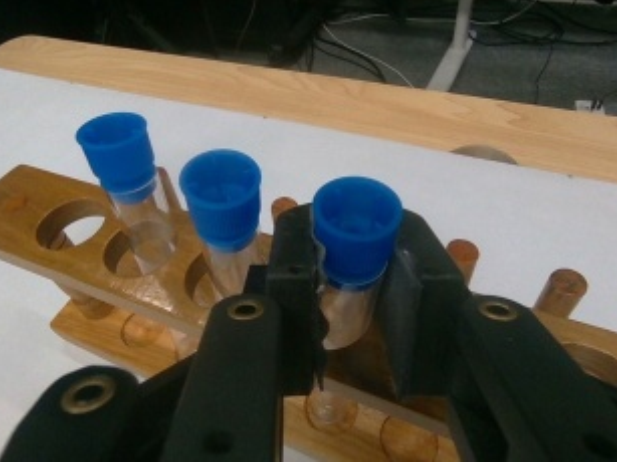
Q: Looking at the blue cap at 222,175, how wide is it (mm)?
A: About 14 millimeters, judging by the image.
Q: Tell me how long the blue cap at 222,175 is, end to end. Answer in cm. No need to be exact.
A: 2 centimeters, roughly.
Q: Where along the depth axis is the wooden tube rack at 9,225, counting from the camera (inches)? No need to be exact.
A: Its depth is about 6 inches.
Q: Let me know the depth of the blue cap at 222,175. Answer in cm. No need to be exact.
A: Looks like 9 centimeters.
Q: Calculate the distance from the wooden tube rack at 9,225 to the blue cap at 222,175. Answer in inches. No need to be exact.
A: Straight line: 4 inches.
